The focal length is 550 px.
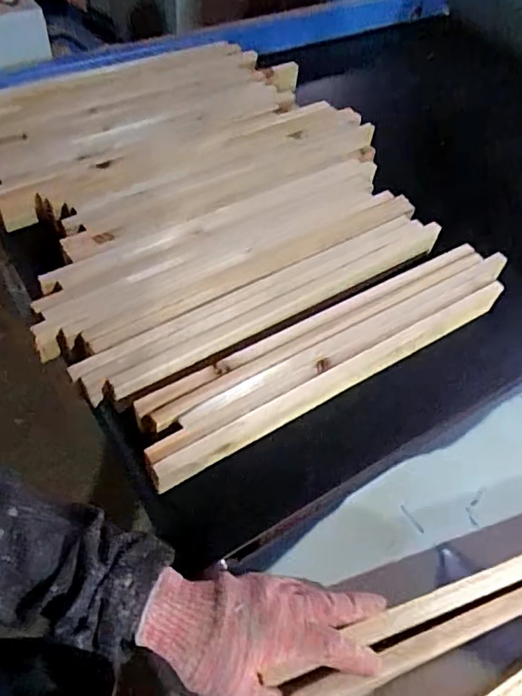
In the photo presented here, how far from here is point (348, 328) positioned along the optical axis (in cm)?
65.1

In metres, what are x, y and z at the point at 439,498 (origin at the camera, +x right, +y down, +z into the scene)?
(0.185, 0.156, 0.569)

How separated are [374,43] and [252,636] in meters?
1.088

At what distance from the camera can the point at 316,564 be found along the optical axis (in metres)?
0.525

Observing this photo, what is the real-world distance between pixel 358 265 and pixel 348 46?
0.615m

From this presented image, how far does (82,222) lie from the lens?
708mm

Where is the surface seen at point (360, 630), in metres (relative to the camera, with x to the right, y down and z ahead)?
(0.081, 0.230, 0.442)

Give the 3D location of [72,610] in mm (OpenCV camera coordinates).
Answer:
(-137, 191, 391)

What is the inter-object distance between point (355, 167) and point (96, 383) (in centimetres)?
51.4

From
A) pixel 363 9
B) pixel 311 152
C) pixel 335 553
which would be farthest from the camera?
pixel 363 9

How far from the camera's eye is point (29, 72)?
898mm

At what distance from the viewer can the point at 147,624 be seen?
407 millimetres

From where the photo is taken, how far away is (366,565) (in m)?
0.526

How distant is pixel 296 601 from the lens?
17.41 inches

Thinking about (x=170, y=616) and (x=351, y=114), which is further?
(x=351, y=114)

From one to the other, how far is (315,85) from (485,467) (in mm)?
845

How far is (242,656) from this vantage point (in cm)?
40.0

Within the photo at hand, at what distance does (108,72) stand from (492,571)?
940 millimetres

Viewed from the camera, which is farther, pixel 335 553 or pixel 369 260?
pixel 369 260

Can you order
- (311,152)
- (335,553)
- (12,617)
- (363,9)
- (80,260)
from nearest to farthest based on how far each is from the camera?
(12,617)
(335,553)
(80,260)
(311,152)
(363,9)

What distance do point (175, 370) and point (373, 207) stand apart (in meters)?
0.384

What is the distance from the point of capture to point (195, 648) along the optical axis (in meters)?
0.401

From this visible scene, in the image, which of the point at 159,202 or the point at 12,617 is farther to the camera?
the point at 159,202
